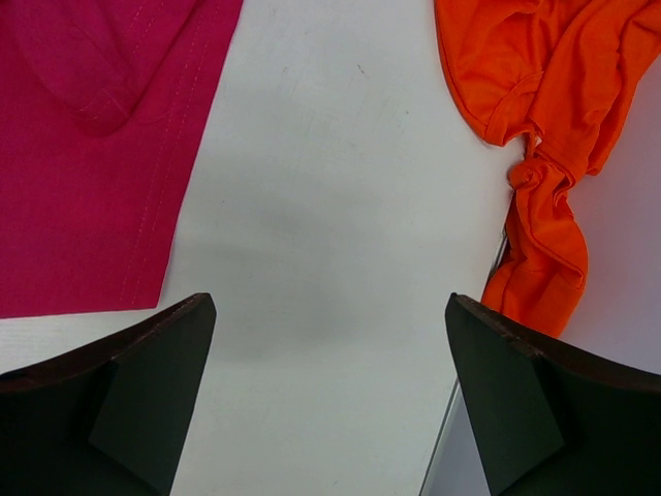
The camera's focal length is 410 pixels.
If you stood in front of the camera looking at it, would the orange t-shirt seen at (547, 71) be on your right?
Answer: No
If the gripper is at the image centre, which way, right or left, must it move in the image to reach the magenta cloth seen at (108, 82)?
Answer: Left
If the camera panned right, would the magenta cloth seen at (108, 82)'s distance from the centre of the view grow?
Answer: Yes
